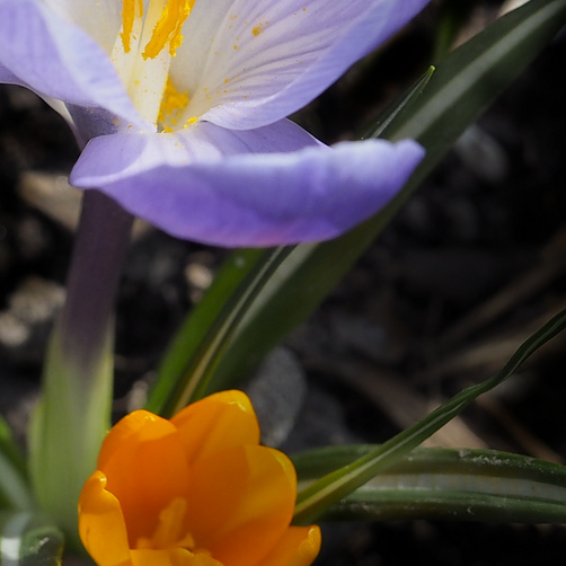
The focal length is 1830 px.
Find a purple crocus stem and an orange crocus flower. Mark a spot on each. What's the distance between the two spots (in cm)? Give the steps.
Purple crocus stem: at (80, 362), depth: about 19.1 cm
Orange crocus flower: at (193, 507), depth: about 17.3 cm
Difference in the image plane: about 1.4 cm
Depth difference = 19.1 - 17.3 = 1.8 cm
Total distance = sqrt(difference in the image plane^2 + depth difference^2) = sqrt(1.4^2 + 1.8^2) = 2.3 cm
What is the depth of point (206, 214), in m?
0.148
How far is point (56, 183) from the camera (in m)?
0.243
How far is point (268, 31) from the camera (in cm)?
18.1
